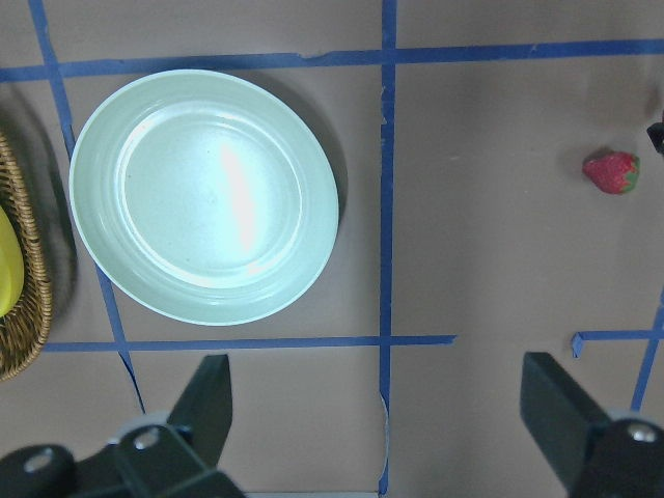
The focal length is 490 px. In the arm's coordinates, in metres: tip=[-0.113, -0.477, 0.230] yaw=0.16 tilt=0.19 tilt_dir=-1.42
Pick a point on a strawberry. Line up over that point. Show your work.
Strawberry: pixel (612, 171)
Spot straight below the gripper: (361, 182)
Gap right in the image ≈ 0.176 m
Gap up in the image ≈ 0.012 m
Image right, in the arm's axes = (cos(yaw), sin(yaw)) = (cos(0.16), sin(0.16)) = (0.987, 0.159)
Image up, in the arm's axes = (-sin(yaw), cos(yaw)) = (-0.159, 0.987)
Move = gap right · image right + gap up · image up = 0.176 · (0.987, 0.159) + 0.012 · (-0.159, 0.987) = (0.172, 0.040) m
Goal = tip + move = (-0.113, -0.477) + (0.172, 0.040) = (0.059, -0.437) m
Length of the move = √(0.172² + 0.040²) = 0.177 m
Lined up before moving (within 0.02 m)? 0.177 ≥ 0.02, so no
